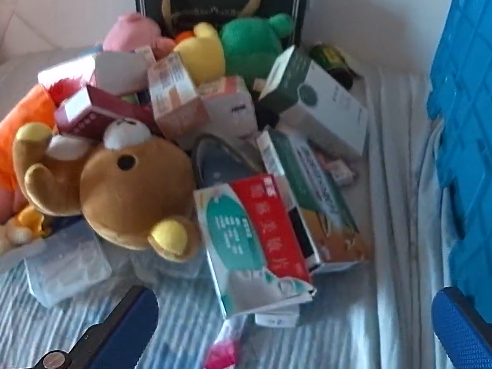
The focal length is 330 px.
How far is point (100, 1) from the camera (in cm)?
55.5
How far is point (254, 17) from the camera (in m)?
0.48
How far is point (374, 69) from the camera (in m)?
0.64
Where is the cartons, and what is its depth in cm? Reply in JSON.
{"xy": [259, 239], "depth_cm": 26.0}
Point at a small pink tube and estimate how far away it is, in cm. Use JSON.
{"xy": [224, 349], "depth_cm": 25.8}
